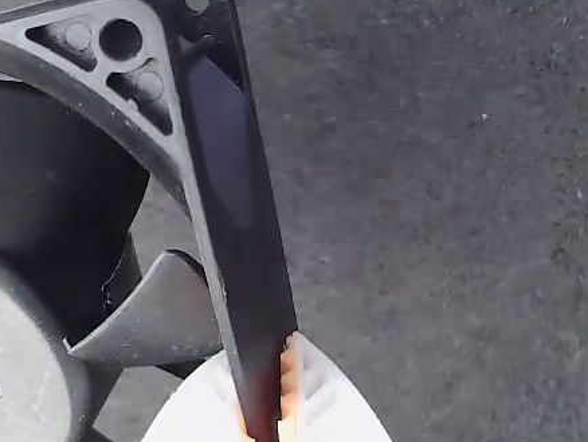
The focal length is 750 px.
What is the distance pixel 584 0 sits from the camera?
0.155m

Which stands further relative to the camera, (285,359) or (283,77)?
(283,77)

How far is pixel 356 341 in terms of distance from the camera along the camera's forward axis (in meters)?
0.198

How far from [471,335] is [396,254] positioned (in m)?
0.031

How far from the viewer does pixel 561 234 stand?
178mm

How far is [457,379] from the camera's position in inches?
7.79

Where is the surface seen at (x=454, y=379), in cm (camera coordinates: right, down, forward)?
(4.5, 4.4, 19.8)

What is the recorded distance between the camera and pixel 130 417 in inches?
8.65

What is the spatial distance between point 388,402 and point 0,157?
5.16 inches

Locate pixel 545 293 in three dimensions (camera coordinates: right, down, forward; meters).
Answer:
(0.067, 0.019, 0.185)

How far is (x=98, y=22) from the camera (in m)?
0.097

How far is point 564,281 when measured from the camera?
7.20 inches

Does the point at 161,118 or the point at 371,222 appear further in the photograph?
the point at 371,222

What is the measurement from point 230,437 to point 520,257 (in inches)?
3.87

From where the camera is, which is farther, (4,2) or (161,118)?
(4,2)

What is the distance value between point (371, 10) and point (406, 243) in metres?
0.059

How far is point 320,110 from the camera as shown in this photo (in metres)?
0.177

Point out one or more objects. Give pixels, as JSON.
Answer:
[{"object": "cooling fan", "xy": [23, 301]}]
